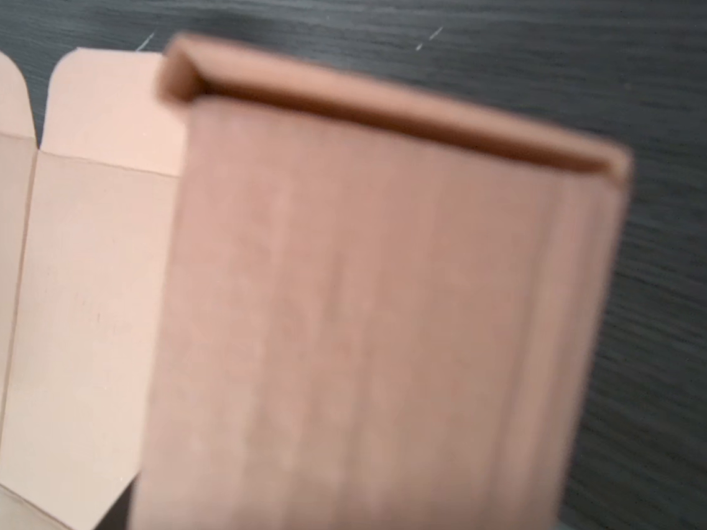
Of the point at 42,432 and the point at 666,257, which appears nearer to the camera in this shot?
the point at 666,257

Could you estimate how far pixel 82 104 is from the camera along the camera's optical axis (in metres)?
0.147

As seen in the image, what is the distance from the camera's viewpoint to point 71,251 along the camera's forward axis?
150 millimetres

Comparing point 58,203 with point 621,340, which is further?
point 58,203

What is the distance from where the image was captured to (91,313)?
15.0 cm

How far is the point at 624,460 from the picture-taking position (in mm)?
114

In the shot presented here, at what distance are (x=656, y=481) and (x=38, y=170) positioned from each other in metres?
0.217

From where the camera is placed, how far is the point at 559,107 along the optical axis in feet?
0.385

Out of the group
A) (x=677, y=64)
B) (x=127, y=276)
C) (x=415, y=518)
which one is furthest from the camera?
(x=127, y=276)

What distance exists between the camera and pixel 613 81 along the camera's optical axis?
0.371 feet

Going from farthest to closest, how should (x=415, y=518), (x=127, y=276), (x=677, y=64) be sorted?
(x=127, y=276) > (x=677, y=64) > (x=415, y=518)

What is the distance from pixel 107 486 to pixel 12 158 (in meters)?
0.131

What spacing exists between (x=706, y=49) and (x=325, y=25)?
10.2cm

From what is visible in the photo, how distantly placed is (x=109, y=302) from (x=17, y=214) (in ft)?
0.185

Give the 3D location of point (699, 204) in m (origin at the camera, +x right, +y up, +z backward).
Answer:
(0.076, 0.013, -0.108)

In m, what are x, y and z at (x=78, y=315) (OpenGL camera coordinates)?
(-0.109, -0.019, -0.151)

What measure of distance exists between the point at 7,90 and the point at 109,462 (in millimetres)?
146

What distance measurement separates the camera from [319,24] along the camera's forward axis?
0.474ft

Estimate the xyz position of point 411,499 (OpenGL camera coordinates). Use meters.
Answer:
(0.007, -0.027, -0.055)

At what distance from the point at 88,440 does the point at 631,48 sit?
0.210m

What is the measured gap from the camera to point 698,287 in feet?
0.355

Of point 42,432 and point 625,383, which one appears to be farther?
point 42,432

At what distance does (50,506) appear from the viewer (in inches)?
6.22
